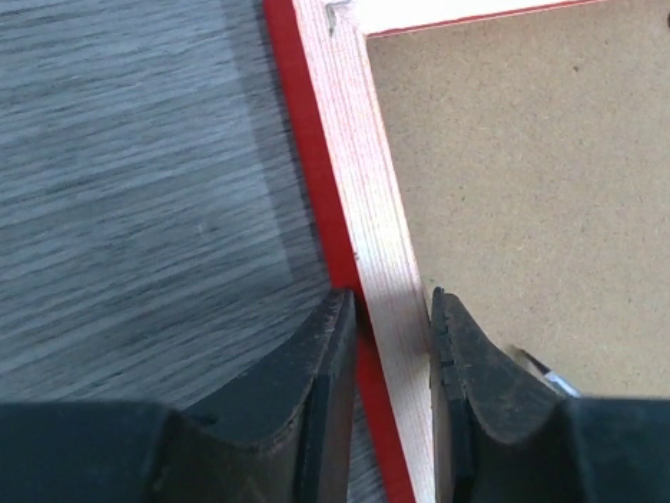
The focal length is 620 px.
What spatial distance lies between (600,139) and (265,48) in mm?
100

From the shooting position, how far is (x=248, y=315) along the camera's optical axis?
0.493 feet

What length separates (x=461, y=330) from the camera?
0.115 meters

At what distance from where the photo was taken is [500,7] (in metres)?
0.149

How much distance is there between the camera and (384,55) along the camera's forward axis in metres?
0.148

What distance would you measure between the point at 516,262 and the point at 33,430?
0.481ft

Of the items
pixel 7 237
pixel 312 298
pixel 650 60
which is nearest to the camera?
pixel 7 237

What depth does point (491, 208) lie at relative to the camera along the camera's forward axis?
16.2 centimetres

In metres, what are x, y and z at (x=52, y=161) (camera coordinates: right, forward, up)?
(-0.058, 0.133, 0.019)

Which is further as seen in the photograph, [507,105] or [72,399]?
[507,105]

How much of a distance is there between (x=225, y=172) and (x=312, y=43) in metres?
0.035

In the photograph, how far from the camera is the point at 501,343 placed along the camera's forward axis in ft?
0.545

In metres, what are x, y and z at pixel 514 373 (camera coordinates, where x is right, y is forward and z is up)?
(0.027, 0.092, -0.018)

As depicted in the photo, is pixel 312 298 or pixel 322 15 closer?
pixel 322 15

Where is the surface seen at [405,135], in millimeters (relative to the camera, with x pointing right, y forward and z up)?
(18, 152, 29)

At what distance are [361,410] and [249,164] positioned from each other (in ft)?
0.225

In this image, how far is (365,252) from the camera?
142 millimetres

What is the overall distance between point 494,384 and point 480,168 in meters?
0.085

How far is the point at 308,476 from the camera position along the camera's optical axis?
8.6 centimetres

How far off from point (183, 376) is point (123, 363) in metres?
0.013

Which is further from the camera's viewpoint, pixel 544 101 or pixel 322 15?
pixel 544 101

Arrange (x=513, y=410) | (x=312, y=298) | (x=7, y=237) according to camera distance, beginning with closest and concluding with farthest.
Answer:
(x=513, y=410) → (x=7, y=237) → (x=312, y=298)

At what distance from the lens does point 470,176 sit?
0.159m
